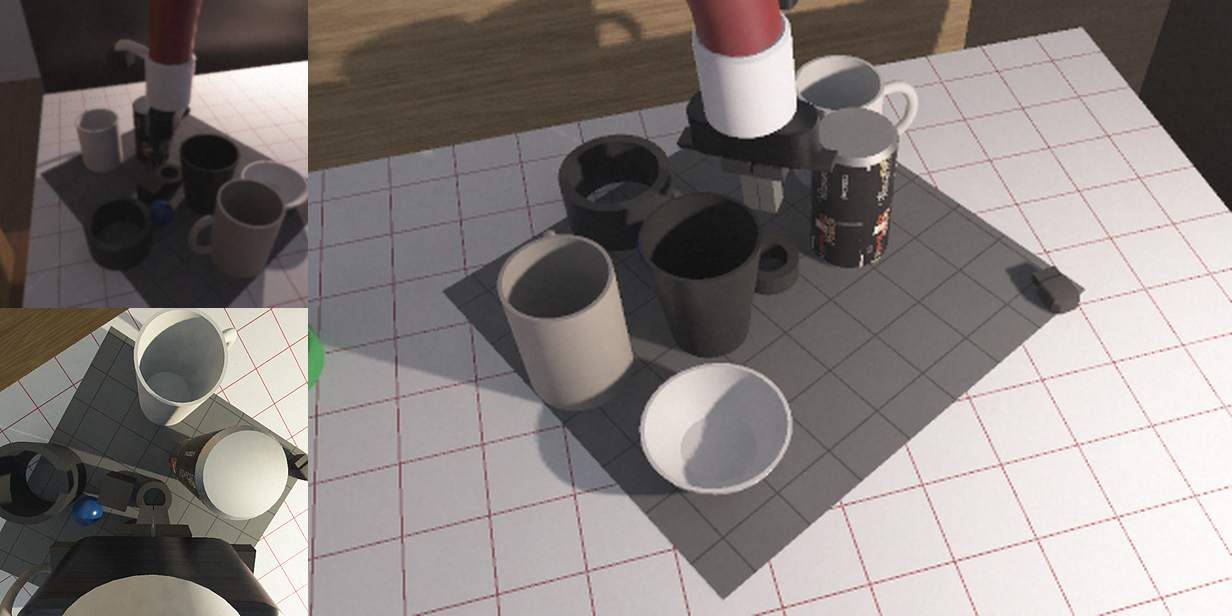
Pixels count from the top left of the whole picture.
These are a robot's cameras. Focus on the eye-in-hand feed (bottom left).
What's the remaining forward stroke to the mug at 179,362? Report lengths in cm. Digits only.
5.4
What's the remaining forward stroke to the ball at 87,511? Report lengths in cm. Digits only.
3.2
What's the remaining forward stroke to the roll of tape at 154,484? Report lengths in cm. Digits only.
5.5
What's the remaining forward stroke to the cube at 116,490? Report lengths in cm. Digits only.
3.4
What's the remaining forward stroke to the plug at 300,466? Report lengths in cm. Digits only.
7.3
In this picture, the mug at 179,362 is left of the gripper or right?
right
